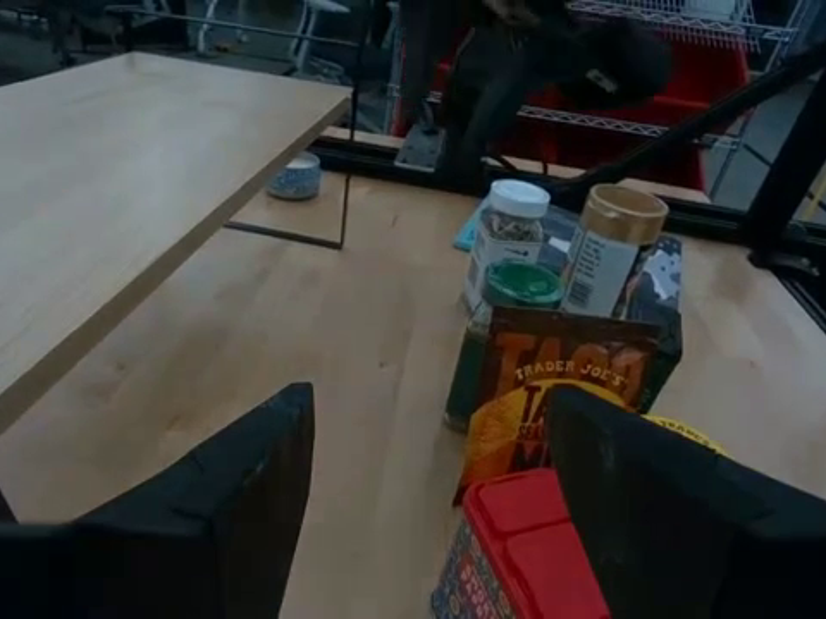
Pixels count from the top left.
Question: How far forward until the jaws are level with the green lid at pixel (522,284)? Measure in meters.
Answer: 0.193 meters

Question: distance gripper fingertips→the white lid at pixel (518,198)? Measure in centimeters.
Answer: 32.8 centimeters

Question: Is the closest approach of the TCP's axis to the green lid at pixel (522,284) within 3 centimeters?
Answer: No

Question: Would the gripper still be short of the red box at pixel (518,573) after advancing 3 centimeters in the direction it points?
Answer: Yes

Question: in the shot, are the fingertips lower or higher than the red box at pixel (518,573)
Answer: Higher

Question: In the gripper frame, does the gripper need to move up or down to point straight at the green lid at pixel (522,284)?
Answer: Down

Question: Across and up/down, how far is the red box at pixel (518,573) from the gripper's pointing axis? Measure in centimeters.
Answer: Right by 3.6 centimeters; down by 9.4 centimeters

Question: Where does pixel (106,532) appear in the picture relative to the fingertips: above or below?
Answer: Below

